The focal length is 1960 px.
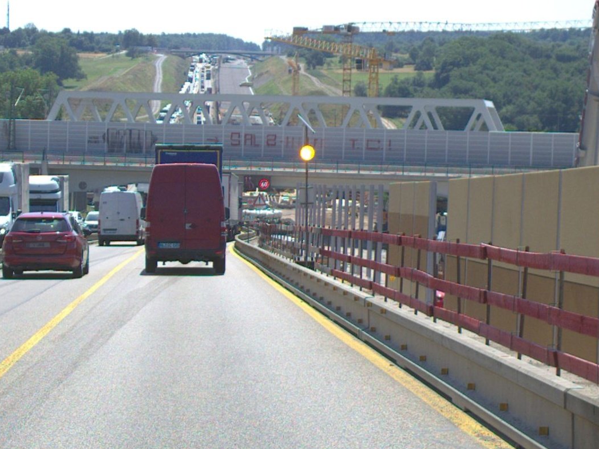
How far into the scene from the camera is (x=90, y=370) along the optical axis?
60.0 ft

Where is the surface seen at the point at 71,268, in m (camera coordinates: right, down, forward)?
(-5.04, 0.97, 43.21)

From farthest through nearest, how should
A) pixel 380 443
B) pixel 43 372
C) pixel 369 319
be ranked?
pixel 369 319 > pixel 43 372 > pixel 380 443

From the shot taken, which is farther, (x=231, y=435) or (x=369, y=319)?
(x=369, y=319)

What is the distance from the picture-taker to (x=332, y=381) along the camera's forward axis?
17.7m

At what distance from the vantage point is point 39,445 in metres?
12.5

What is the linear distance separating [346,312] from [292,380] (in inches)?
392

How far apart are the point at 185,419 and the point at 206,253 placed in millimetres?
31814

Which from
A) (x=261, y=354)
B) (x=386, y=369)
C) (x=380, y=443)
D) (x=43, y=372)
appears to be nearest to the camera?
(x=380, y=443)

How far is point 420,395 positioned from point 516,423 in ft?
10.2

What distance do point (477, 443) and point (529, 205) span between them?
39.4 m

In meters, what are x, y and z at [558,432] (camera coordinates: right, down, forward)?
(1.55, 1.24, 11.82)

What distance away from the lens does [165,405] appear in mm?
15229

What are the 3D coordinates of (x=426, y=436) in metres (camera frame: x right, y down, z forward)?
(0.87, 1.44, 13.46)

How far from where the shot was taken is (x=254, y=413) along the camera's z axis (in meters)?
14.9

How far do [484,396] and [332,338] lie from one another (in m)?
8.32

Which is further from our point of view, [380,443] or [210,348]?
[210,348]

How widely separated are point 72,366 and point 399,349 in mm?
4013

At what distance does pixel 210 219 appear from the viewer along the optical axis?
46.1 metres

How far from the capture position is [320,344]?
73.0ft

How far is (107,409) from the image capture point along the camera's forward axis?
1485 cm

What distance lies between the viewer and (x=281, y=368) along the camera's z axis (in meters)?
19.0

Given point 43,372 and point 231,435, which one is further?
point 43,372
